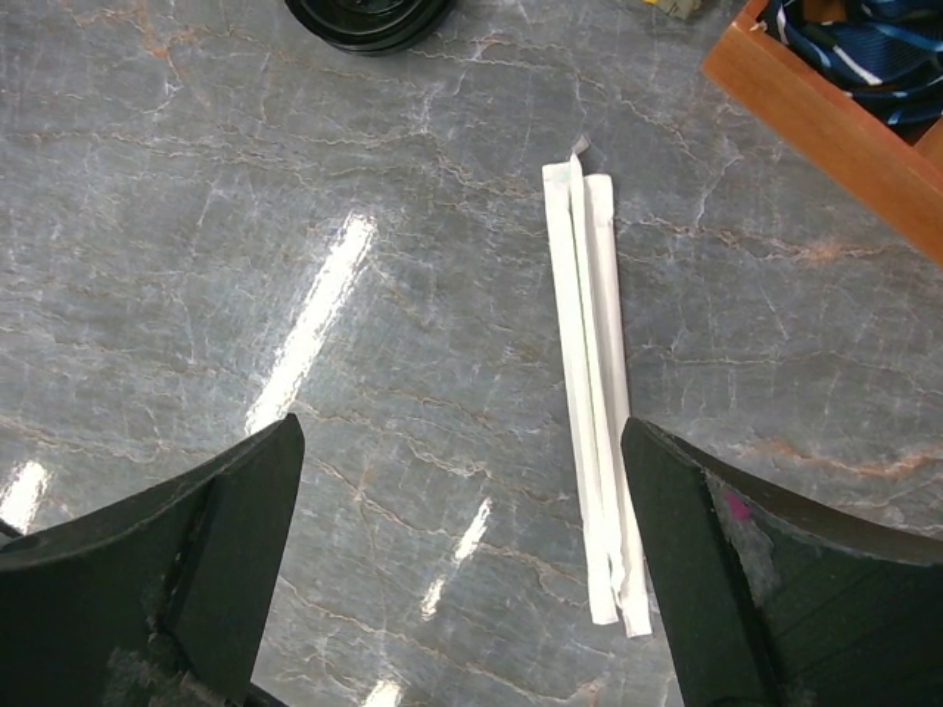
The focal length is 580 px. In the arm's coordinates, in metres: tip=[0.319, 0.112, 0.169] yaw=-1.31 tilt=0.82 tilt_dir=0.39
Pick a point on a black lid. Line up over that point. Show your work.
Black lid: pixel (372, 28)
Spot straight below the gripper: (502, 377)
Offset right in the image ≈ -0.059 m
Offset up in the image ≈ 0.168 m
Image right, in the arm's axes = (cos(yaw), sin(yaw)) = (cos(-1.31), sin(-1.31)) = (0.258, -0.966)
Image up, in the arm's axes = (-sin(yaw), cos(yaw)) = (0.966, 0.258)
Move = offset right × image right + offset up × image up = -0.059 × (0.258, -0.966) + 0.168 × (0.966, 0.258) = (0.147, 0.100) m
Goal = tip + move = (0.319, 0.112) + (0.147, 0.100) = (0.466, 0.212) m
Distance to move = √(0.147² + 0.100²) = 0.178 m
Lined up before the move (within 0.02 m)? 0.178 ≥ 0.02, so no
